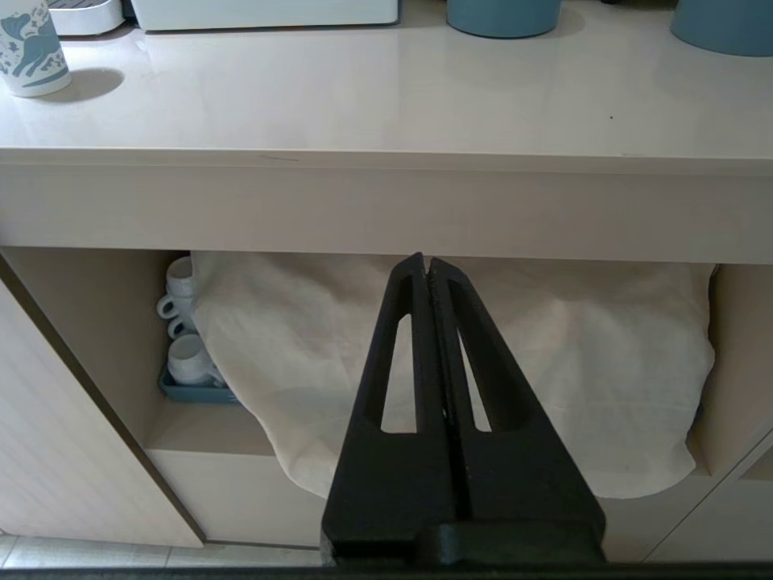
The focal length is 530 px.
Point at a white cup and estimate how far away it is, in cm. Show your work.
Pixel: (192, 369)
Endpoints: (176, 339), (200, 383)
Apparent span = √((200 - 176)² + (383 - 339)²) = 50 px
Real span ≈ 7.5 cm
Depth = focal length · real span / apparent span = 530 · 7.5 / 50 = 79.5 cm
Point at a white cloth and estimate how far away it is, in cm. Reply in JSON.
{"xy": [601, 321], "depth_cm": 65.4}
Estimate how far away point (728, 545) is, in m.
0.869
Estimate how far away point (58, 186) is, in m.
0.426
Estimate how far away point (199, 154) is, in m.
0.392
